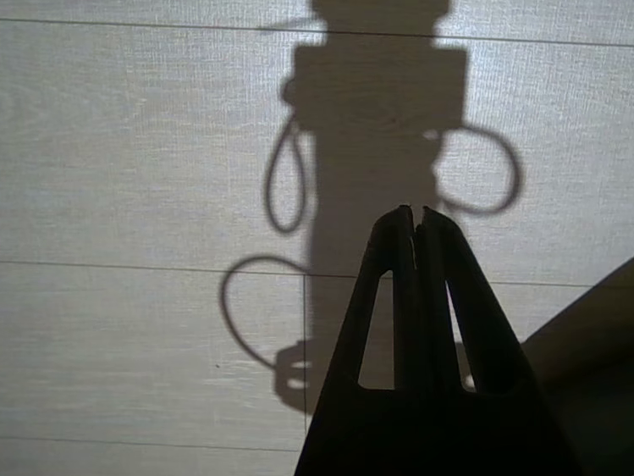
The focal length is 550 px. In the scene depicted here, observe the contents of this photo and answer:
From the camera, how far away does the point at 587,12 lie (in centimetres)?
38.3

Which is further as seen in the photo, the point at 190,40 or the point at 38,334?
the point at 38,334

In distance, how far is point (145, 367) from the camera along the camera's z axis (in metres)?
0.535

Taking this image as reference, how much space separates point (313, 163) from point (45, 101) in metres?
0.212

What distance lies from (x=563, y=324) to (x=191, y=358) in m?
0.342

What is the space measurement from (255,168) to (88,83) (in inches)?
5.48

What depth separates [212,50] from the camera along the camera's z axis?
42.1 cm

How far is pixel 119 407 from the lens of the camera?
0.558m

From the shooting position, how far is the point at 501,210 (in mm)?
443

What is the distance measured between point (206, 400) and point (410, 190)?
28.4 centimetres

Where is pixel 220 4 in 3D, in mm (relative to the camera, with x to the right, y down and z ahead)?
(-68, -168, 408)

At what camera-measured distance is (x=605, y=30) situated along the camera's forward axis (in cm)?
38.6

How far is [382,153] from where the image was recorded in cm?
43.6

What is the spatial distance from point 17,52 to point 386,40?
0.907 ft

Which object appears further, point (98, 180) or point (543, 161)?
point (98, 180)

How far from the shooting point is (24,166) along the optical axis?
47.1 cm

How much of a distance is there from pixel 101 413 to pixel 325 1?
1.440 feet

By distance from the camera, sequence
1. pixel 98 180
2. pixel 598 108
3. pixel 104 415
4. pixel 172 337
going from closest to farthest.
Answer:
pixel 598 108
pixel 98 180
pixel 172 337
pixel 104 415

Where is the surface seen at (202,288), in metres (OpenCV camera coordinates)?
(-0.099, 0.045, 0.496)

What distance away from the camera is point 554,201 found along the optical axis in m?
0.436

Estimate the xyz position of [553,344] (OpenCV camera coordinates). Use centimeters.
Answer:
(21.5, 9.7, 48.3)

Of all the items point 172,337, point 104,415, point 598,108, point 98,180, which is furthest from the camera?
point 104,415

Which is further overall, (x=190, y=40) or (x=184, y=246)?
(x=184, y=246)
